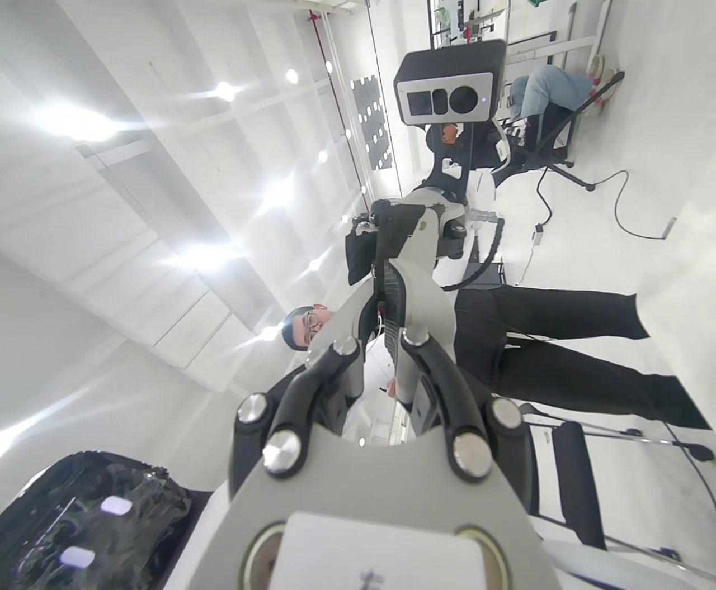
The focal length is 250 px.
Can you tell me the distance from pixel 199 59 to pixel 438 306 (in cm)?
522.6

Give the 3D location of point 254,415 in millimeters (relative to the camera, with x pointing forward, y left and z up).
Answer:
(68, 34, -39)

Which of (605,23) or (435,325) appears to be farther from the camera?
(605,23)

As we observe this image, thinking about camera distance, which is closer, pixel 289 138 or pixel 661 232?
pixel 661 232

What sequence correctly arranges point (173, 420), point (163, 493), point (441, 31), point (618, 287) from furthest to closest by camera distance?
point (441, 31)
point (173, 420)
point (618, 287)
point (163, 493)

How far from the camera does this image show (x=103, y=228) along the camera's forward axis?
2711 mm

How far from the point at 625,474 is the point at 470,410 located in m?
2.219

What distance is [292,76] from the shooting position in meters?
4.824

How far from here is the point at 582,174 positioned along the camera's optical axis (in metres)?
1.911

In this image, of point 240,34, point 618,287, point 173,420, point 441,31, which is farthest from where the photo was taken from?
point 441,31

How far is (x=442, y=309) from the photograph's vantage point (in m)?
0.098

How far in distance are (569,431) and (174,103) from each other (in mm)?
5112

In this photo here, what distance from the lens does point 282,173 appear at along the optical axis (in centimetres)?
459.2

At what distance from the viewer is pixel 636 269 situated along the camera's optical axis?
4.441ft

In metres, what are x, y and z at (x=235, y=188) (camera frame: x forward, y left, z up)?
(3.887, 2.258, 1.368)

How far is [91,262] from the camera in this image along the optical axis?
2.626 meters

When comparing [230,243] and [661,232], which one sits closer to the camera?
[661,232]

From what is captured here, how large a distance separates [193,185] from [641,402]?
4.497m

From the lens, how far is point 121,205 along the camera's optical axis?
9.310 ft

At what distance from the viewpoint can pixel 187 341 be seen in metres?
3.331

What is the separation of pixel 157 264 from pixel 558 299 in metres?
4.051

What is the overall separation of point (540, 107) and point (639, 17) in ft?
1.936

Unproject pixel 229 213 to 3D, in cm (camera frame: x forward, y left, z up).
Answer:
(380.3, 230.4, 96.2)
